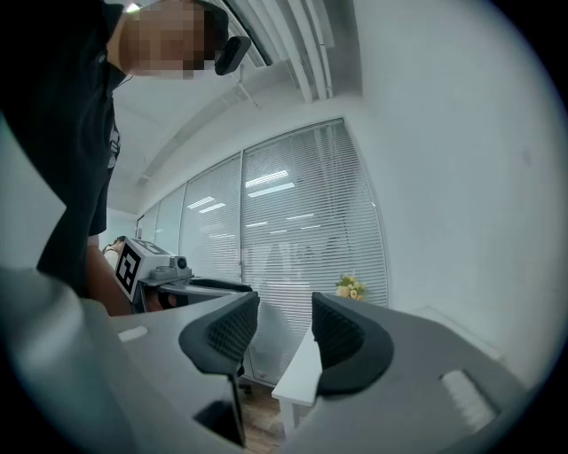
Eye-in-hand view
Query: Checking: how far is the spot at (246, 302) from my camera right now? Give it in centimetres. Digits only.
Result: 8.1
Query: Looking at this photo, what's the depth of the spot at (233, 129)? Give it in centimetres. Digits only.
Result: 158.8
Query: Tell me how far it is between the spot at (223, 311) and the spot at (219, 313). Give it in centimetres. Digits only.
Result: 0.3
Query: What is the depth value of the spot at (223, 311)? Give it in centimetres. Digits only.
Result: 6.4
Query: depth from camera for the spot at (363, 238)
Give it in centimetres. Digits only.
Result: 83.2
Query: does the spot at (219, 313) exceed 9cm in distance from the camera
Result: No.
